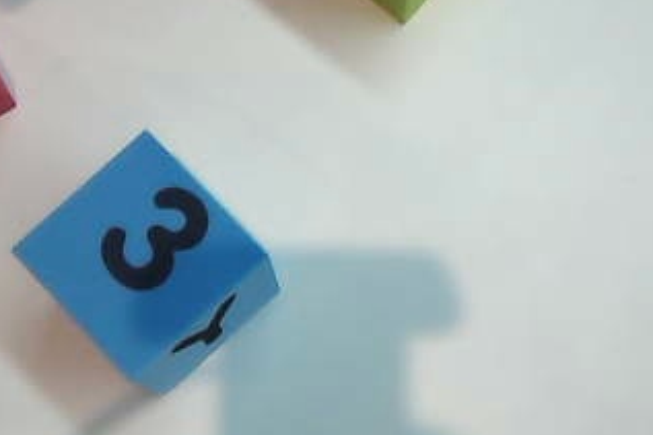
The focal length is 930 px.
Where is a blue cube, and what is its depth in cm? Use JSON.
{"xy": [155, 271], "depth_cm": 25.0}
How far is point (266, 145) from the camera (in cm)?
30.5
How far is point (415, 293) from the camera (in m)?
0.293
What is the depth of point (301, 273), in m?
0.298
